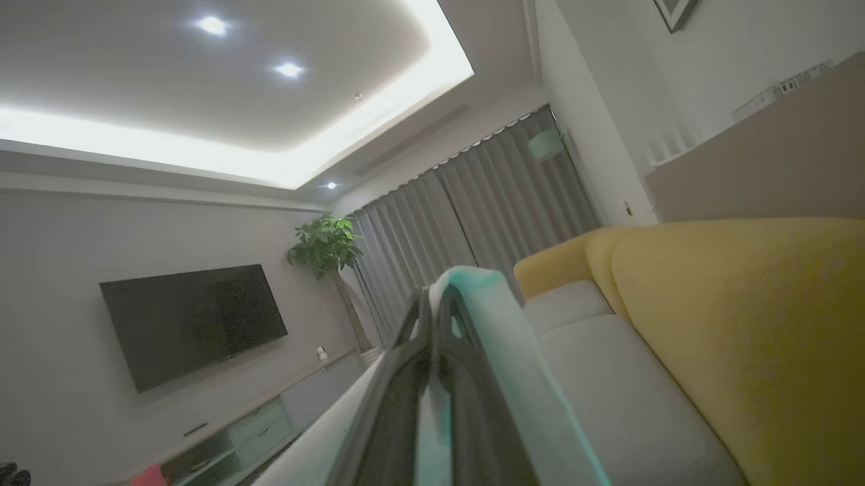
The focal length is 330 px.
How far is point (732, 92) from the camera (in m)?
1.17
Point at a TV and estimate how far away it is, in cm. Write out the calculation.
Location: (193, 320)
Edges: (117, 340), (268, 284)
Size in the image = √((268 - 117)² + (340 - 284)²) = 161 px
True size ≈ 121.1 cm
Distance = focal length · true size / size in the image = 330 · 121.1 / 161 = 248.2 cm
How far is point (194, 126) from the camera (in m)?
2.65
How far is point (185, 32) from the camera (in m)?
1.88
